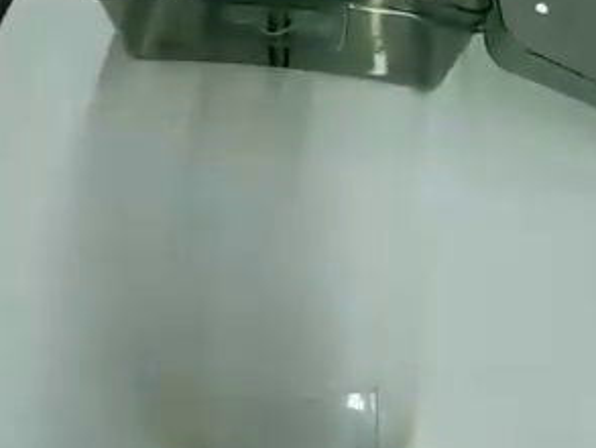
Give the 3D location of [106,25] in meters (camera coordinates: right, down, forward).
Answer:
(-0.074, -0.080, 0.146)

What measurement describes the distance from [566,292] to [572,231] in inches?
0.88

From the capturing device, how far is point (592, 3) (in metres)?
0.14

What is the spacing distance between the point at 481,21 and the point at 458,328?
0.293ft

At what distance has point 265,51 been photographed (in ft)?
0.43

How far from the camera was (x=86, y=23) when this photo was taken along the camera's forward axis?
146 mm

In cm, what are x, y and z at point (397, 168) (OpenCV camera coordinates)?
(3.2, -1.8, 13.4)

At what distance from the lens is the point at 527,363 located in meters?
0.12

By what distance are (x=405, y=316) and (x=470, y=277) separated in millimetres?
25

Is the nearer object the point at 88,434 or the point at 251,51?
the point at 88,434

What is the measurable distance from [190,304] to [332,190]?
55 millimetres

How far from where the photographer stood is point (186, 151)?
0.13m

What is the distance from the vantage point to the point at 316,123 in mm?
137

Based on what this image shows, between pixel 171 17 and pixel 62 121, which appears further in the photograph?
pixel 62 121

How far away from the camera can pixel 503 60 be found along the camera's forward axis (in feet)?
0.36

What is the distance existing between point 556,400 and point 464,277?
0.06 meters

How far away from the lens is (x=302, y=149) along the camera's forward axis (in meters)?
0.13

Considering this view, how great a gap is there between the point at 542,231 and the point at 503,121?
41 mm

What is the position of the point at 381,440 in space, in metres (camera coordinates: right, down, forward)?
(0.025, 0.063, 0.114)

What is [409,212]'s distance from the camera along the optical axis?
5.13 inches
